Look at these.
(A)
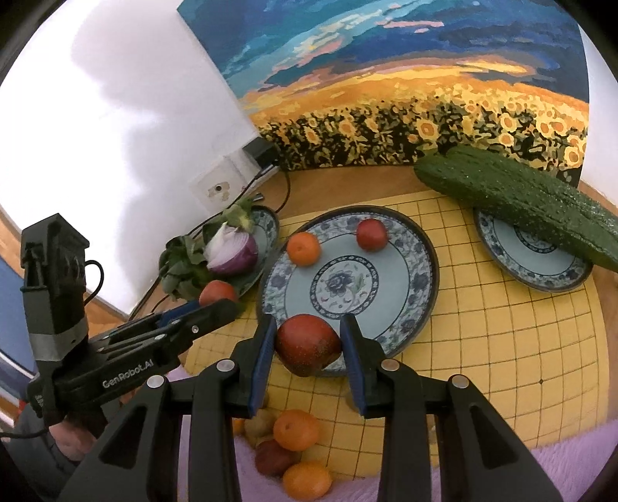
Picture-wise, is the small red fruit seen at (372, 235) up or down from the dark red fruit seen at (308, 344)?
up

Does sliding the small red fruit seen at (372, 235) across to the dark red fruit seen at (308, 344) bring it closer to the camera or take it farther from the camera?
closer

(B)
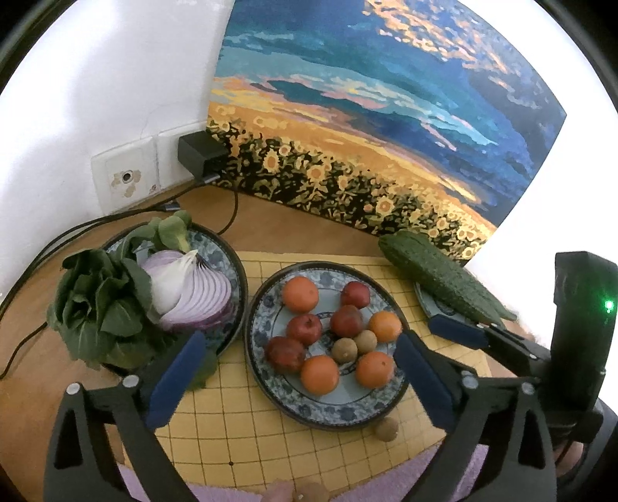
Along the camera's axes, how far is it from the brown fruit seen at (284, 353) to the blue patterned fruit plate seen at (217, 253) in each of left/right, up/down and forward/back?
left: 7.4 centimetres; up: 7.9 centimetres; forward: 6.7 centimetres

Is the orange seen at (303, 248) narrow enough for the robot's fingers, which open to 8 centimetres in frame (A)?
yes

